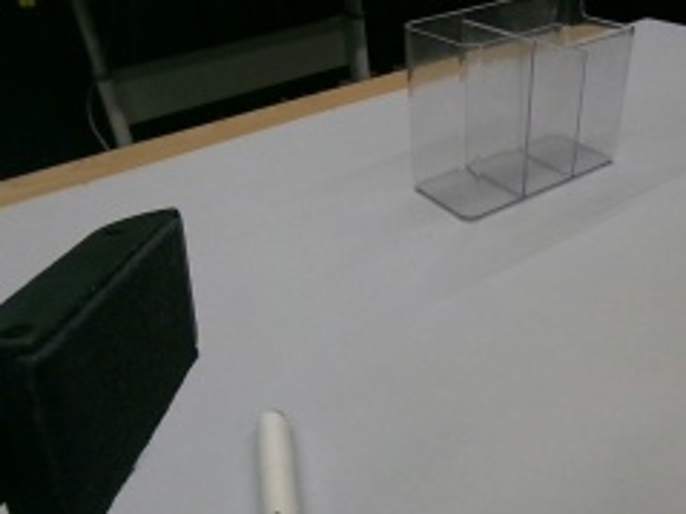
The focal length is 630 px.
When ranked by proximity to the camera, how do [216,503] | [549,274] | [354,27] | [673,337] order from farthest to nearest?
1. [354,27]
2. [549,274]
3. [673,337]
4. [216,503]

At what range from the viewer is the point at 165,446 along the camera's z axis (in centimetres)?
25.1

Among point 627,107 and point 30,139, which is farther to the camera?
point 30,139

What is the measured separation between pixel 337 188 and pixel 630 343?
0.219 m

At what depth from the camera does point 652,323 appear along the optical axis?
27.0 centimetres

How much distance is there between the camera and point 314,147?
0.478 m

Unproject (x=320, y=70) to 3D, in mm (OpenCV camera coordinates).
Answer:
(-70, -607, 2057)

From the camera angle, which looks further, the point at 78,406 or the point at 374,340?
the point at 374,340

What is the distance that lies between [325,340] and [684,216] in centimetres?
21.7

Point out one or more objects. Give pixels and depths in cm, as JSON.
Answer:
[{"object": "organizer", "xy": [523, 99], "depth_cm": 34.0}]

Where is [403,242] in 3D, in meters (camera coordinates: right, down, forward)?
(0.035, -0.008, 0.353)

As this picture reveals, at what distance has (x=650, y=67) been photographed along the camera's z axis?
1.793ft

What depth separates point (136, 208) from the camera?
1.408 ft

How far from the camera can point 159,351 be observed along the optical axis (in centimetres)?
9.1

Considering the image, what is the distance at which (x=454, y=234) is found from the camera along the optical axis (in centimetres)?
35.4

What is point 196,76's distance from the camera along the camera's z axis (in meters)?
1.867

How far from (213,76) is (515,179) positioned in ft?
5.480

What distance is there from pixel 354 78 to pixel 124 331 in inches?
81.54
